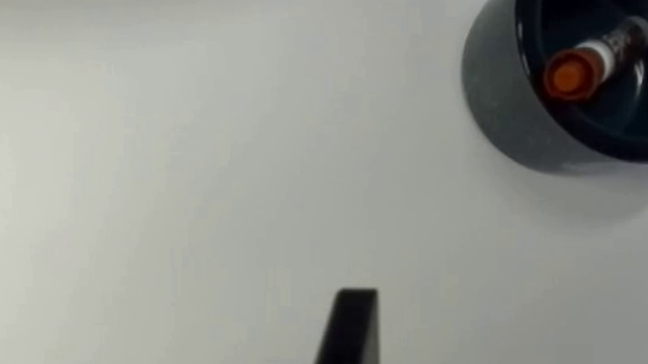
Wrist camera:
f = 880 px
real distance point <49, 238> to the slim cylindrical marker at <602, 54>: 23.2 cm
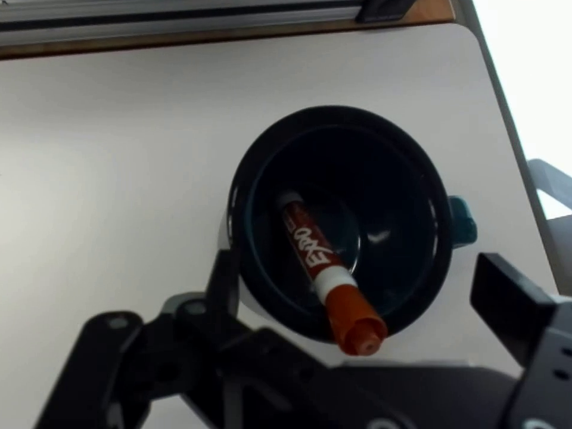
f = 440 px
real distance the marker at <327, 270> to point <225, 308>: 6.9 cm
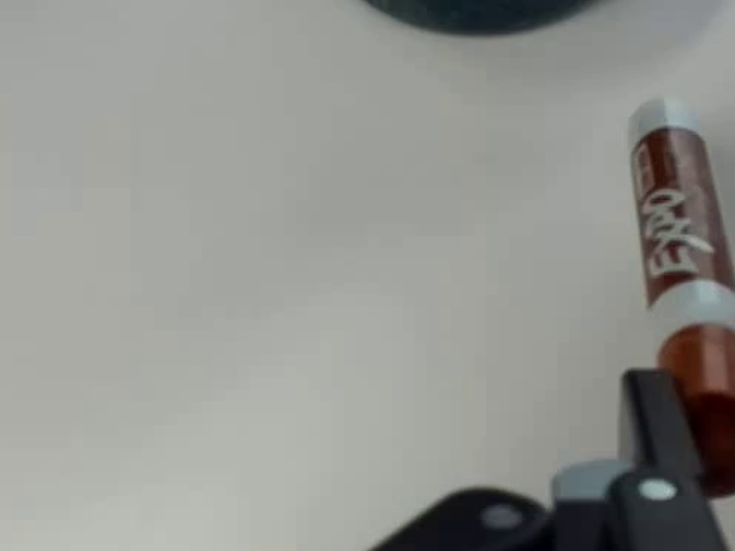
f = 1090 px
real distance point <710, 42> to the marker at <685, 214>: 11.3 cm
